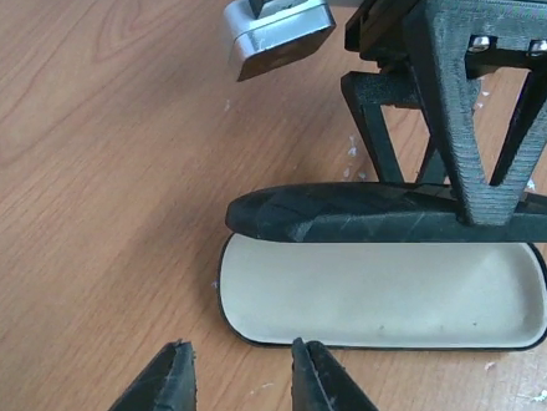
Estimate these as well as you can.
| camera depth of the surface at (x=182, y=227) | 24.9 cm |
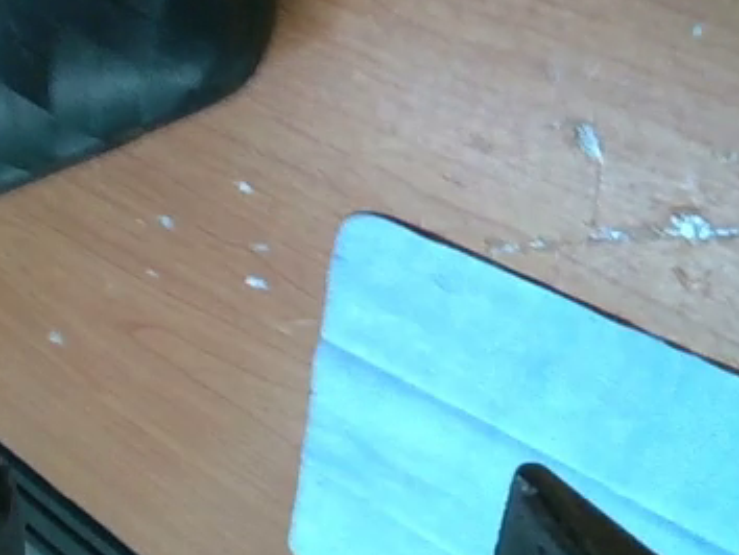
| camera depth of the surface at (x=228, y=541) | 27.9 cm |
